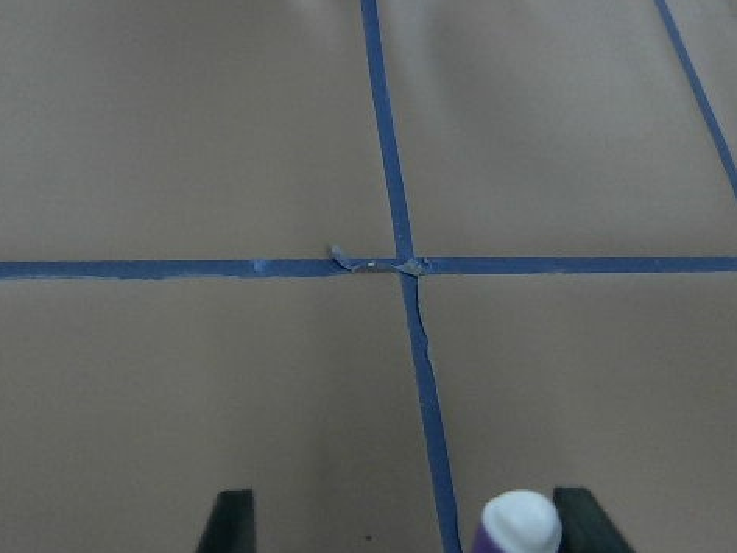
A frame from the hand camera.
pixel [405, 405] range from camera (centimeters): 34.9
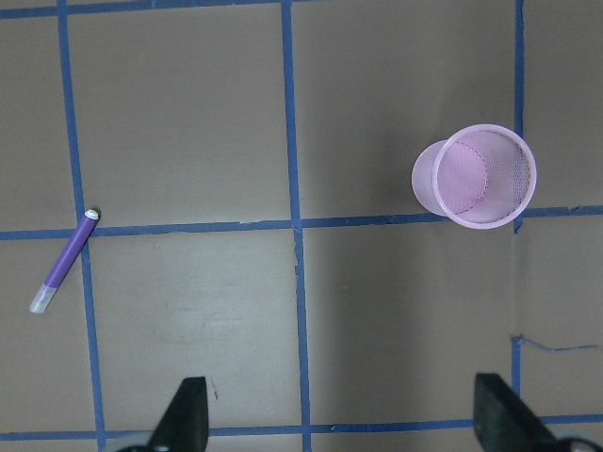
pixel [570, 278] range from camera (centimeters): 48.4
